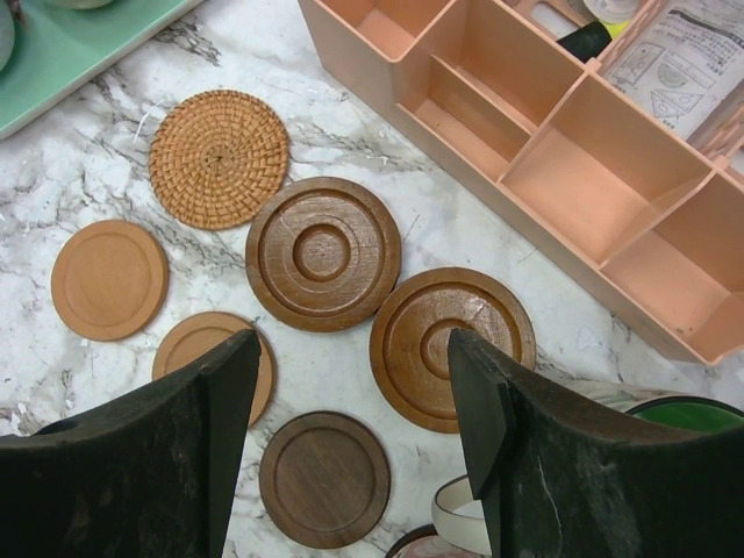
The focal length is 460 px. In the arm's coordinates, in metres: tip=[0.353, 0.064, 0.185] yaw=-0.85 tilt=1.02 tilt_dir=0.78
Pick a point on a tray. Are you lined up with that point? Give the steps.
Tray: pixel (65, 47)
Spot straight below the gripper: (382, 340)
Gap right in the image: about -0.249 m
Gap up in the image: about 0.233 m
Image right, in the arm's axes = (cos(yaw), sin(yaw)) = (cos(-0.85), sin(-0.85)) = (0.660, -0.751)
Image up, in the arm's axes = (-sin(yaw), cos(yaw)) = (0.751, 0.660)
Move = gap right * image right + gap up * image up = -0.249 * (0.660, -0.751) + 0.233 * (0.751, 0.660) = (0.011, 0.341) m
Target = tip + move = (0.353, 0.064) + (0.011, 0.341) = (0.364, 0.405) m
Length of the move = sqrt(0.011^2 + 0.341^2) = 0.341 m
Lined up (within 0.02 m)? 0.341 >= 0.02, so no
